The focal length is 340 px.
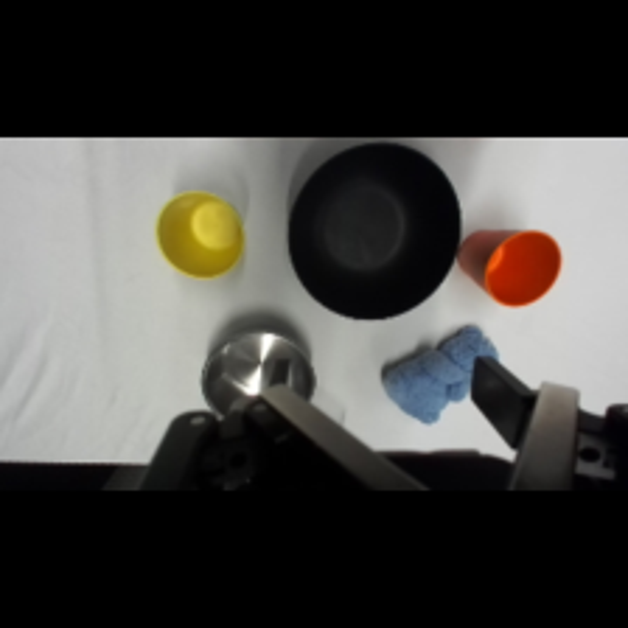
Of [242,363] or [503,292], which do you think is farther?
[242,363]

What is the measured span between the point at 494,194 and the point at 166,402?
48.5 cm

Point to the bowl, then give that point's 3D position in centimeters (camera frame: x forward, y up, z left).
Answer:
(374, 228), at (39.2, 10.4, -6.8)

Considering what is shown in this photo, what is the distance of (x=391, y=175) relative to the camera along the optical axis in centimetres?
36.0

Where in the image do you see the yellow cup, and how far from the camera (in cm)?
[200,234], 38.0 cm

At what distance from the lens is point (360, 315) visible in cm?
37.0

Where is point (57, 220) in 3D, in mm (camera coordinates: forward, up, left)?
(365, 106, 278)

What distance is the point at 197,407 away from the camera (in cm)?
46.0

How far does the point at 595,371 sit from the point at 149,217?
2.066ft

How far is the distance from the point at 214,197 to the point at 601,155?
17.04 inches

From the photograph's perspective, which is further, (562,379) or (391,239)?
(562,379)

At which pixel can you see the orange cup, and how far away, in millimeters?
[514, 267], 398 millimeters

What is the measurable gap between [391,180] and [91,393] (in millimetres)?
453

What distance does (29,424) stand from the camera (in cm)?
44.7

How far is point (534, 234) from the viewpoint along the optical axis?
339 millimetres

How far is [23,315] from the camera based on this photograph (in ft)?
1.305

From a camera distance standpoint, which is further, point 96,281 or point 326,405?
point 326,405

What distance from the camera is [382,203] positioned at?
383 mm

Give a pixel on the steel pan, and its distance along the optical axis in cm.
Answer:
[259, 365], 43.3 cm

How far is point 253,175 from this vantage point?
0.366 meters

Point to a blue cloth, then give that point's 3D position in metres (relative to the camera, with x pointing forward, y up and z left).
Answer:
(435, 377), at (0.417, -0.073, -0.149)

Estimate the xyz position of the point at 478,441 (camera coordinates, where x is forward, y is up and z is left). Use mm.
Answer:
(521, -190, -250)
